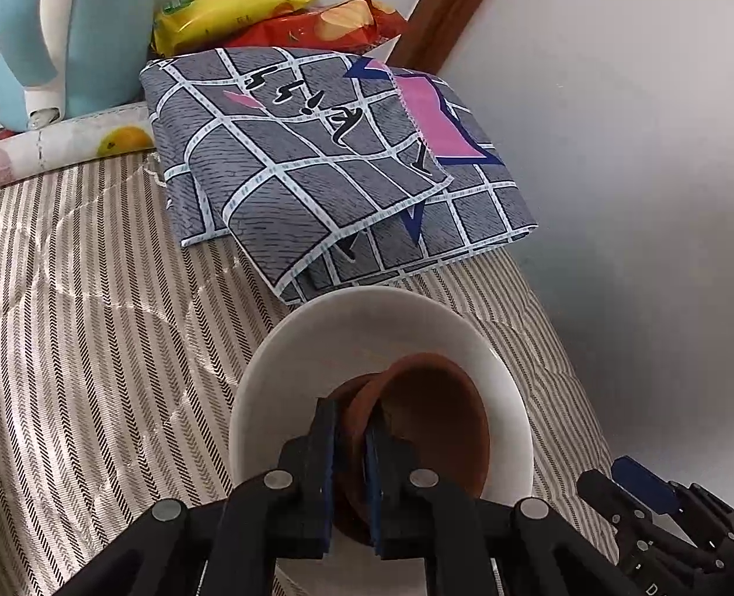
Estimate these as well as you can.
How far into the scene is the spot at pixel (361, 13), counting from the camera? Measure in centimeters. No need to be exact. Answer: 21
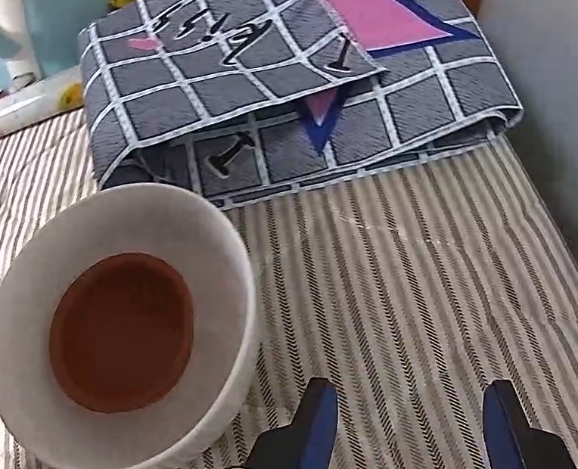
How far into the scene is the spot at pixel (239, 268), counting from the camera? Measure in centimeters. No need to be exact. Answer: 17
